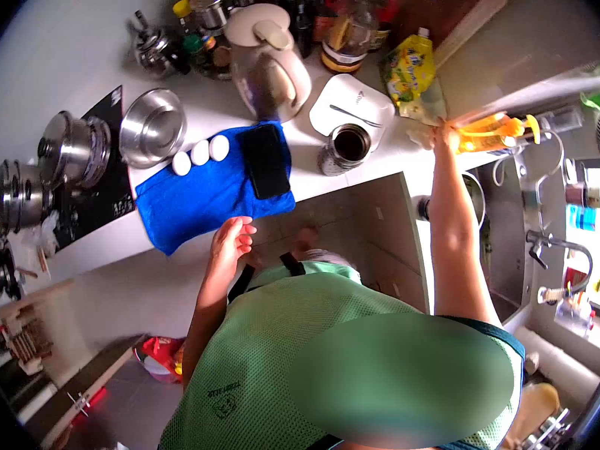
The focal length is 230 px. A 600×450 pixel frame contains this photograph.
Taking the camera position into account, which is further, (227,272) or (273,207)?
(273,207)

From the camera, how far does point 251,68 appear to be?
0.268 meters

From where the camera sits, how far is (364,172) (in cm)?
49.7

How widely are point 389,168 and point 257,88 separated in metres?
0.338

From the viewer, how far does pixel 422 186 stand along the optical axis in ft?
1.626

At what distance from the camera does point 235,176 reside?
48.3 centimetres

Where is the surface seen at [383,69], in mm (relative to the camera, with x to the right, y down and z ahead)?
(200, -371, 437)

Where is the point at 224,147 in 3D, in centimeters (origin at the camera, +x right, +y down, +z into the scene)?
(-16.4, -16.5, 46.0)

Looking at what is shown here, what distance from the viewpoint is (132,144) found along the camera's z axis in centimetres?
44.3

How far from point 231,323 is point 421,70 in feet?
1.751

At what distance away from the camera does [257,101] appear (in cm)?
38.0

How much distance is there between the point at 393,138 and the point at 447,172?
17.8 cm

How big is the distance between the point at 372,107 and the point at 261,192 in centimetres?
31.4

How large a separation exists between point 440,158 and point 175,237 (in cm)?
61.2

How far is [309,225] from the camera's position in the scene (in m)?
1.314

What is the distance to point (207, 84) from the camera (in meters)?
0.463

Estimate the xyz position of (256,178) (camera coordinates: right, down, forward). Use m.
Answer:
(-0.092, -0.096, 0.474)

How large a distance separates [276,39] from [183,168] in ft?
1.185

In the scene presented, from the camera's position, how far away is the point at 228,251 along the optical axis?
14.80 inches

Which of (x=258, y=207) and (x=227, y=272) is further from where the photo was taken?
(x=258, y=207)
